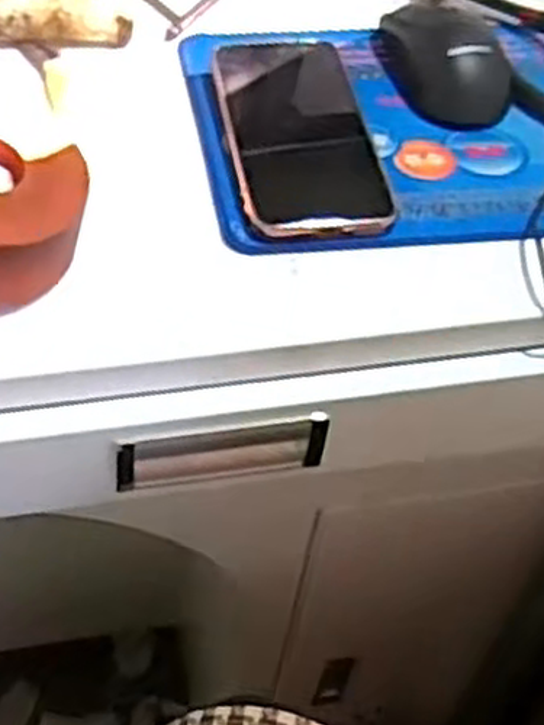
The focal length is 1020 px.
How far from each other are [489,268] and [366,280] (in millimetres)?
64

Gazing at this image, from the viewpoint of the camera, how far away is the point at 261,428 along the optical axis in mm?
514

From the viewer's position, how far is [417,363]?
52.2 cm

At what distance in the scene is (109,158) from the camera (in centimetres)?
56.0

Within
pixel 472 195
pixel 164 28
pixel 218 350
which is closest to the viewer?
pixel 218 350

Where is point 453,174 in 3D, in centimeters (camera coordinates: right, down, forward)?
(10.0, -10.4, 59.2)

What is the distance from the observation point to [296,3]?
0.690 m

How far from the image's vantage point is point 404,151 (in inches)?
23.53

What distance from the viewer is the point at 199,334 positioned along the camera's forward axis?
0.502 metres

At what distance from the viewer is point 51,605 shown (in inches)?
42.24

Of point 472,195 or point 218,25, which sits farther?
point 218,25

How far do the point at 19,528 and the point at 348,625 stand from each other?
0.459 meters

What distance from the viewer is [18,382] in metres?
0.464

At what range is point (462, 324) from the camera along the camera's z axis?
0.519 meters

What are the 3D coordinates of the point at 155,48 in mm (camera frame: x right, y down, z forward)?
(-73, -193, 647)

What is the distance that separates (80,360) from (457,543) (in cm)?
30.2

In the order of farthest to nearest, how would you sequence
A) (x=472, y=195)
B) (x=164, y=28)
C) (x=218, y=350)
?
(x=164, y=28) → (x=472, y=195) → (x=218, y=350)

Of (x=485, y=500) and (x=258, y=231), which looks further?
(x=485, y=500)

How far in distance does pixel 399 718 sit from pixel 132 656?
34.4 cm

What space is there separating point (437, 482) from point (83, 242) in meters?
0.242

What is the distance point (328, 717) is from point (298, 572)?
0.744 ft

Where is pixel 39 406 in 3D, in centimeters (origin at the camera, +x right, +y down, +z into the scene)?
(-10.9, 2.1, 47.6)
